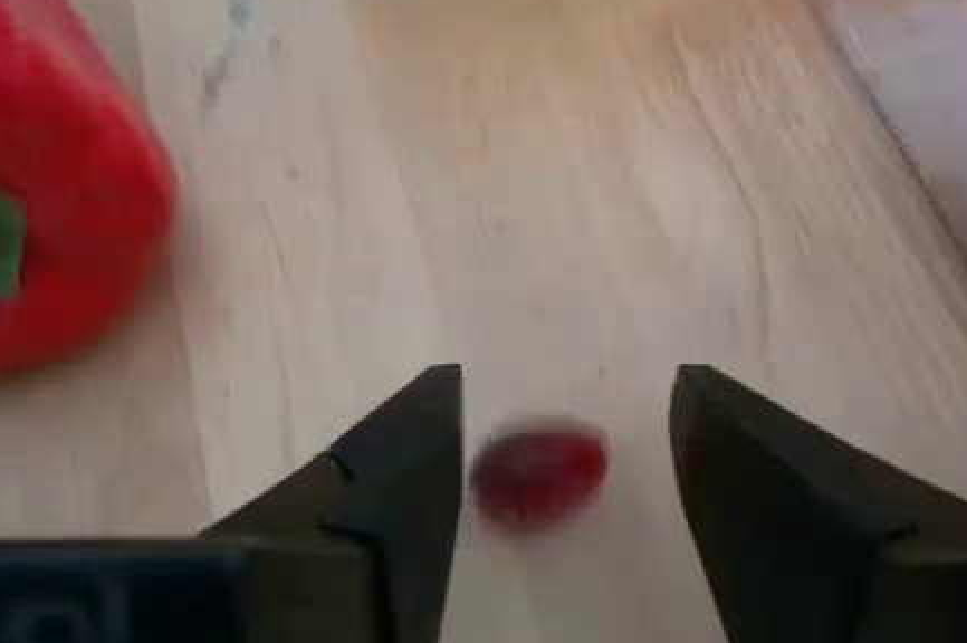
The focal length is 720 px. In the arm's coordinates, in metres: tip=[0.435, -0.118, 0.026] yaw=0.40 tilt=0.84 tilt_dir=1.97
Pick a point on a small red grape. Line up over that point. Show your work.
Small red grape: at (539, 472)
Going straight down, the gripper lands at: (558, 421)
Error right in the picture ≈ -0.004 m
Error up in the picture ≈ -0.009 m
Picture right, in the arm's axes = (cos(yaw), sin(yaw)) = (cos(0.40), sin(0.40)) = (0.921, 0.389)
Picture up, in the arm's axes = (-sin(yaw), cos(yaw)) = (-0.389, 0.921)
Move = error right × picture right + error up × picture up = -0.004 × (0.921, 0.389) + (-0.009) × (-0.389, 0.921) = (0.000, -0.010) m
Target = tip + move = (0.435, -0.118) + (0.000, -0.010) = (0.435, -0.128) m
Distance to move = √(0.000² + (-0.010)²) = 0.010 m
Lined up to begin with (within 0.02 m)? 0.010 < 0.02, so yes
